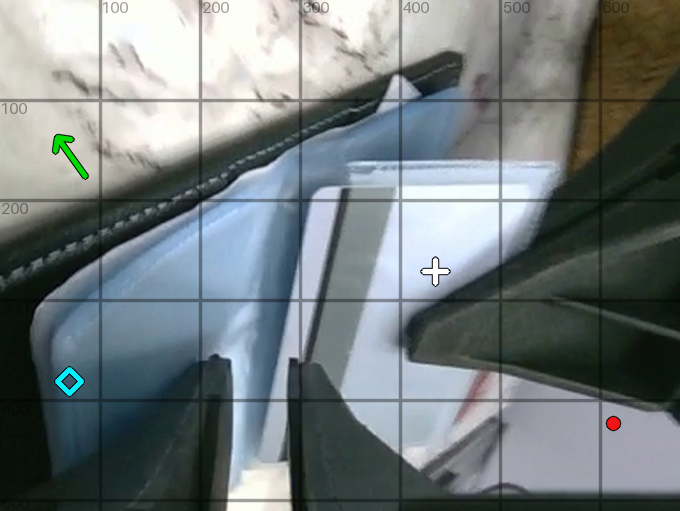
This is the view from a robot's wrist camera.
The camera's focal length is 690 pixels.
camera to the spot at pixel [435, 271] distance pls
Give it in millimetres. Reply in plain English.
Relative to the camera, the spot at pixel [435, 271] sits at a depth of 165 millimeters.
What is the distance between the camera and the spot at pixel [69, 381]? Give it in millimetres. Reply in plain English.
From the lens, the spot at pixel [69, 381] is about 99 millimeters away.
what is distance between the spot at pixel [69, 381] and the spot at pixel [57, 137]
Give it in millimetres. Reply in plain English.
Straight-line distance, the spot at pixel [69, 381] to the spot at pixel [57, 137]: 35 millimeters.
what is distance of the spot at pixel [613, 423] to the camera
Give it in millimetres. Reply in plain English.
From the viewpoint of this photo, the spot at pixel [613, 423] is 781 millimeters away.
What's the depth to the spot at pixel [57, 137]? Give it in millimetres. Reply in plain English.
Relative to the camera, the spot at pixel [57, 137] sits at a depth of 92 millimeters.
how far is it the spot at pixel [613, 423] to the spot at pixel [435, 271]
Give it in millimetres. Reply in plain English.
From the spot at pixel [613, 423] to the spot at pixel [435, 271] it is 701 millimeters.
